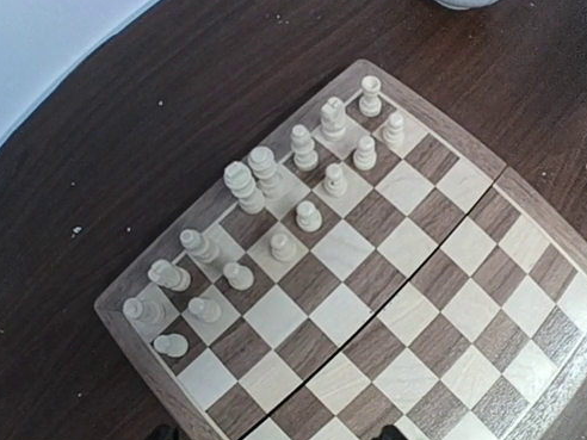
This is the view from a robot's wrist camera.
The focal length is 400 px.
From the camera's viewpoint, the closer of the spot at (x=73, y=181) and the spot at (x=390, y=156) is the spot at (x=390, y=156).
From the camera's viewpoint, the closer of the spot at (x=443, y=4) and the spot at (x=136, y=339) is the spot at (x=136, y=339).
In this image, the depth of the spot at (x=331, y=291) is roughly 25.1 cm.
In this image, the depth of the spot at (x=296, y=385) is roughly 23.4 cm.
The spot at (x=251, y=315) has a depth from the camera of 25.2 cm.
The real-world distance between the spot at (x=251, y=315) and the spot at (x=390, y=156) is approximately 14.4 cm.
